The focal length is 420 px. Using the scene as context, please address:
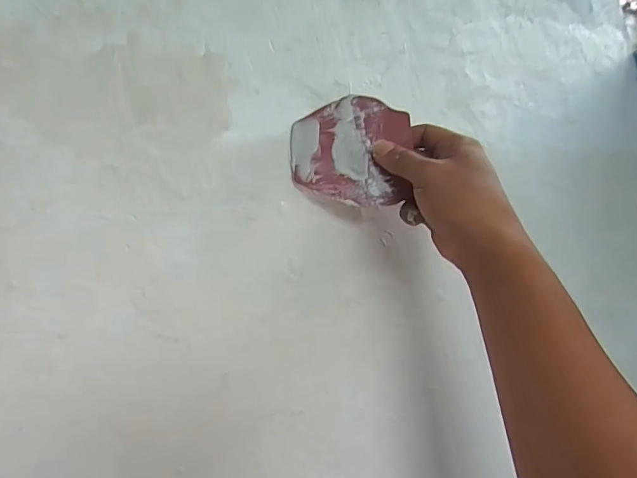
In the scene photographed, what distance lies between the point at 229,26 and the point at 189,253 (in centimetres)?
19.7

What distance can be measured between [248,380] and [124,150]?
18.7 cm

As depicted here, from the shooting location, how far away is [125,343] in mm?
276

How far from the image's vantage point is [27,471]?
236 mm

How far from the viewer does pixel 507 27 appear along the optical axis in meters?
0.531

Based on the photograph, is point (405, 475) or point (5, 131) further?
point (405, 475)

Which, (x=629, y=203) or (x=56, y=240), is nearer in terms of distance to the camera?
(x=56, y=240)

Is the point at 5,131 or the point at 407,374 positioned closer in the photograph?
the point at 5,131

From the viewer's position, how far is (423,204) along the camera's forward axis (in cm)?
31.5

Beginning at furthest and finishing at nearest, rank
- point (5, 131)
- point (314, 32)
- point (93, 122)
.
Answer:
point (314, 32)
point (93, 122)
point (5, 131)

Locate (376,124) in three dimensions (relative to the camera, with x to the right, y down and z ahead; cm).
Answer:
(5.0, -9.8, 36.6)

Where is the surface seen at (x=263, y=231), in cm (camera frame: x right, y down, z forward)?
(-4.3, -0.6, 33.6)

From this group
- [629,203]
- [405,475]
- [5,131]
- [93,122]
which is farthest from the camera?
[629,203]

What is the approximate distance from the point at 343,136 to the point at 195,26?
148 mm

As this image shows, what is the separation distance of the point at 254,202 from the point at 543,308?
217 mm

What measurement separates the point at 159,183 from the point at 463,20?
0.404 metres

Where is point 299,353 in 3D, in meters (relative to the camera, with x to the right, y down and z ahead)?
(-0.015, 0.089, 0.331)

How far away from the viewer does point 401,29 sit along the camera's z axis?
1.485 feet

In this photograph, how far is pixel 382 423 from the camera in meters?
0.351

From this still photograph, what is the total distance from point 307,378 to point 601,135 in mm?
518

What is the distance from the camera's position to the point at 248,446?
0.983ft

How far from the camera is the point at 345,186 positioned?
0.353m

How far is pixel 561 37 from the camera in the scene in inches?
22.85
